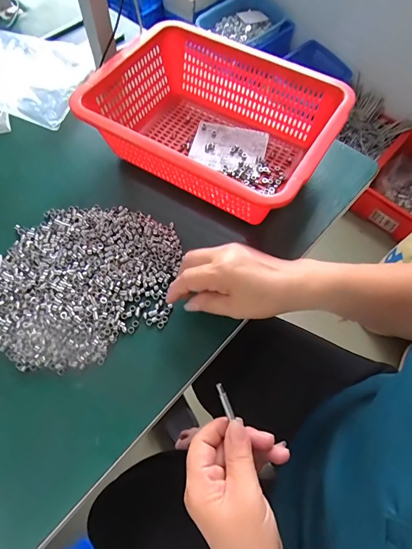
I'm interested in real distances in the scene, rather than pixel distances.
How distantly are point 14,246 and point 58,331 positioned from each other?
139 millimetres

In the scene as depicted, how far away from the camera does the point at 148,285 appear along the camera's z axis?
418 mm

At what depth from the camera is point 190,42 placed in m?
0.520

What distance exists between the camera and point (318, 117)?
0.485 metres

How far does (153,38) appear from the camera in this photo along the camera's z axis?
20.38 inches

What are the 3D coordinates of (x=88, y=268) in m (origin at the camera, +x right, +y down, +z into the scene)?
(-0.144, -0.008, 0.425)

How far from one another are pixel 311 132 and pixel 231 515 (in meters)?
0.477

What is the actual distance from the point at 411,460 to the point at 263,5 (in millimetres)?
1993

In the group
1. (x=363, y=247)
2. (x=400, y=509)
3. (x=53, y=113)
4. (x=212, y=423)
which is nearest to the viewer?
(x=400, y=509)

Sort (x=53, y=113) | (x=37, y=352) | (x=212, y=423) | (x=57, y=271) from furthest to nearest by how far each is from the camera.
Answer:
(x=53, y=113) > (x=57, y=271) > (x=37, y=352) > (x=212, y=423)

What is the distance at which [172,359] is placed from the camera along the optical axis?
390 mm

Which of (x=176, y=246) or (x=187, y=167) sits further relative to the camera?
(x=176, y=246)

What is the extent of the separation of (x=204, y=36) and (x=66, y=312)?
43.0cm

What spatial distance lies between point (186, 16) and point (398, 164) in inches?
46.17

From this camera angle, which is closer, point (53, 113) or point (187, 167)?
point (187, 167)

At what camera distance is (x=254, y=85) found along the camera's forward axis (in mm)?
509

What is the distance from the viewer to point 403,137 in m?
1.467

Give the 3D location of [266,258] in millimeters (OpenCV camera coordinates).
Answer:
(62, -16, 356)

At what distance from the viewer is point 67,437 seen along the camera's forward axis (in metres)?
0.349

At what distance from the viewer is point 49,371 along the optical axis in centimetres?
37.2

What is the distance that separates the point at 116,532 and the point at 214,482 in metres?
0.312

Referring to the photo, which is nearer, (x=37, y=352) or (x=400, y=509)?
(x=400, y=509)

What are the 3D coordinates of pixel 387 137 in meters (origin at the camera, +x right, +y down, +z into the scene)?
(0.776, -0.586, 1.482)
